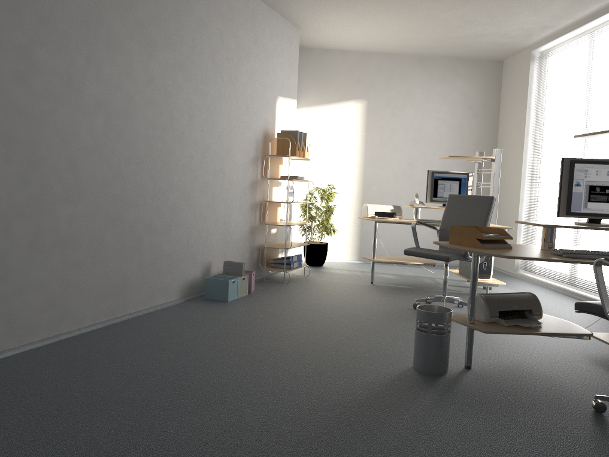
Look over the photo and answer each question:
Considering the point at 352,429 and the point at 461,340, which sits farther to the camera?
the point at 461,340

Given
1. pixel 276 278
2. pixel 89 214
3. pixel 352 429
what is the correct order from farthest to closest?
pixel 276 278, pixel 89 214, pixel 352 429

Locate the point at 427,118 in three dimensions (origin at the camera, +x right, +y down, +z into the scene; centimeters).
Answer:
(177, -158, 762)

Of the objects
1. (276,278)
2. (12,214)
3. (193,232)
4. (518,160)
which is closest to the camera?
(12,214)

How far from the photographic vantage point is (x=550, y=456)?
7.11 feet

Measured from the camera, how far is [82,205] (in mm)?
3537

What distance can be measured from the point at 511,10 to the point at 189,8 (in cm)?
334

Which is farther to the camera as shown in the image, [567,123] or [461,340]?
[567,123]

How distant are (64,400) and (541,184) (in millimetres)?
5923

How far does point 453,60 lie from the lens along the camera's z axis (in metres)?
7.59

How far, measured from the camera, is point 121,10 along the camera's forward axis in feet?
12.3

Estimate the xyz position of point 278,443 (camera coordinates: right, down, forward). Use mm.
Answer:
(-105, 878, 2169)

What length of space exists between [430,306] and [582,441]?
3.67ft

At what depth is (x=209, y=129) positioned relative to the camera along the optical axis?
4879mm

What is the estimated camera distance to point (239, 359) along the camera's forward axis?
10.5ft

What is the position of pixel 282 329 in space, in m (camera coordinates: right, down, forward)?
(-0.16, 0.74, 3.91)

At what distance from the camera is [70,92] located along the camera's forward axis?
11.1ft

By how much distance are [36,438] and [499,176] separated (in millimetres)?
5121

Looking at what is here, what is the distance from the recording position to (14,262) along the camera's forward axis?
309 centimetres

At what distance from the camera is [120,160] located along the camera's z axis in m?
3.84

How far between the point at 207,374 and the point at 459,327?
2168 millimetres

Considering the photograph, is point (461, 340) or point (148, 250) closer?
point (461, 340)

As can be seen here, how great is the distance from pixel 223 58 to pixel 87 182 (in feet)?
6.76
